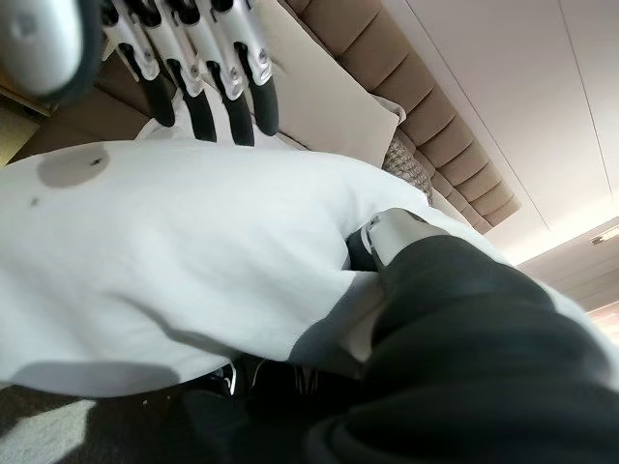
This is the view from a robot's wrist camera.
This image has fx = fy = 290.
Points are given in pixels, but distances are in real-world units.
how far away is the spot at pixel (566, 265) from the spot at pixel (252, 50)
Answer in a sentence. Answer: The direct distance between the spot at pixel (252, 50) and the spot at pixel (566, 265) works out to 114.9 inches.
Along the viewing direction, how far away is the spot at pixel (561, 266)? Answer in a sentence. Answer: The spot at pixel (561, 266) has a depth from the camera of 89.0 inches.
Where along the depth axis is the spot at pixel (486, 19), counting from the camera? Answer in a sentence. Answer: From where the picture was taken, the spot at pixel (486, 19) is about 45.4 inches away.
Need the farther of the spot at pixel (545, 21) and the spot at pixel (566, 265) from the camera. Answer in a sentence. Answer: Of the two, the spot at pixel (545, 21) and the spot at pixel (566, 265), the farther is the spot at pixel (566, 265).
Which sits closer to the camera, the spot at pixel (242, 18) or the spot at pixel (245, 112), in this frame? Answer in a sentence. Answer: Looking at the spot at pixel (242, 18) and the spot at pixel (245, 112), what sits nearer the lens is the spot at pixel (242, 18).
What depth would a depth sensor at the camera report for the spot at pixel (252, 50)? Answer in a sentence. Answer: The z-distance from the camera to the spot at pixel (252, 50) is 4.5 inches.
